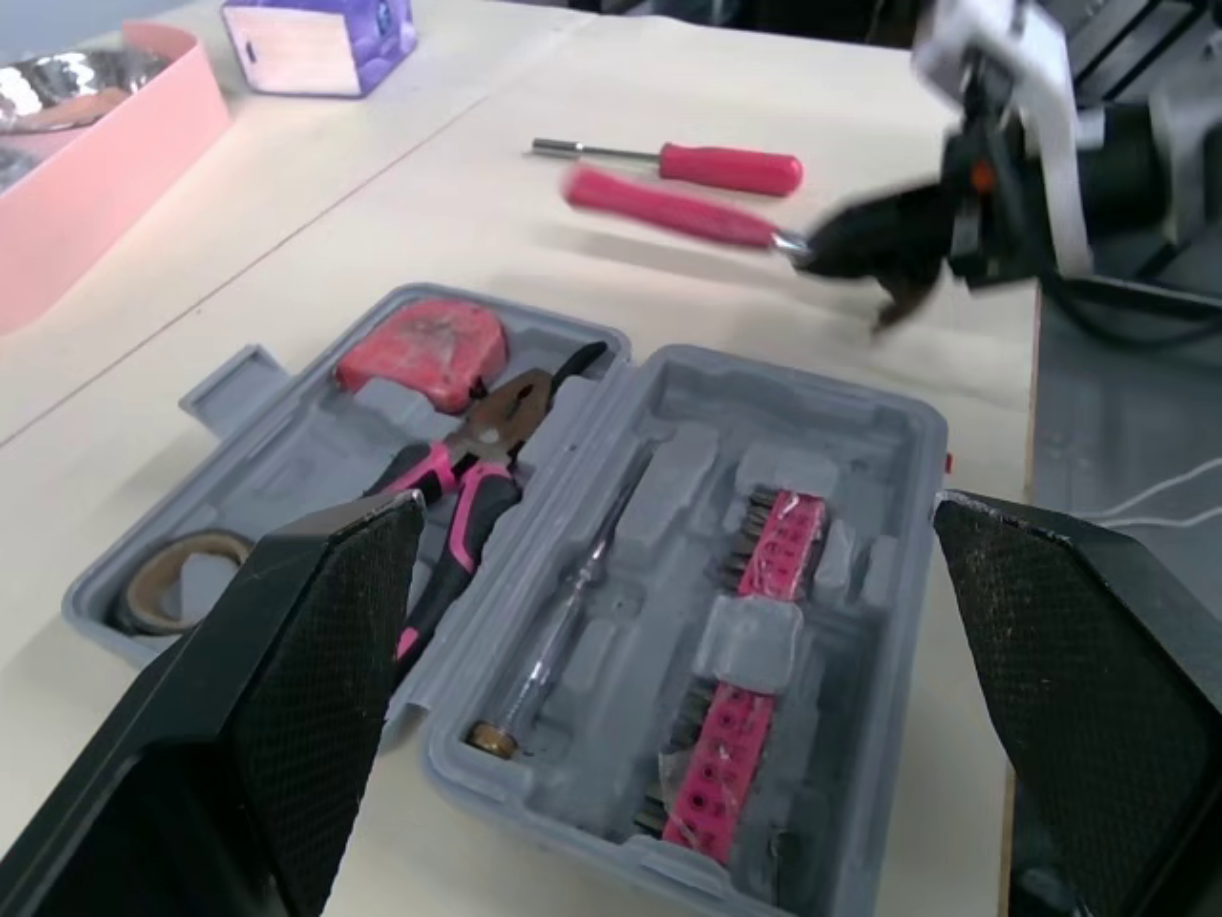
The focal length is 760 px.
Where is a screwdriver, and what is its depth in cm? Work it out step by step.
Location: (718, 167)
Endpoints: (534, 145), (801, 178)
Size in the image = sqrt((801 - 534)^2 + (178 - 145)^2) = 269 px
Actual size: about 17.3 cm
Depth = focal length * actual size / size in the image = 760 * 17.3 / 269 = 48.9 cm
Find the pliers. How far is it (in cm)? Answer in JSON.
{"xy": [468, 463], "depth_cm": 27.9}
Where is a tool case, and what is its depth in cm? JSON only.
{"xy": [722, 428], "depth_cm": 29.5}
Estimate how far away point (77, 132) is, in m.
0.467
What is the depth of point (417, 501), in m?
0.098
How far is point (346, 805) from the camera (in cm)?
7.5
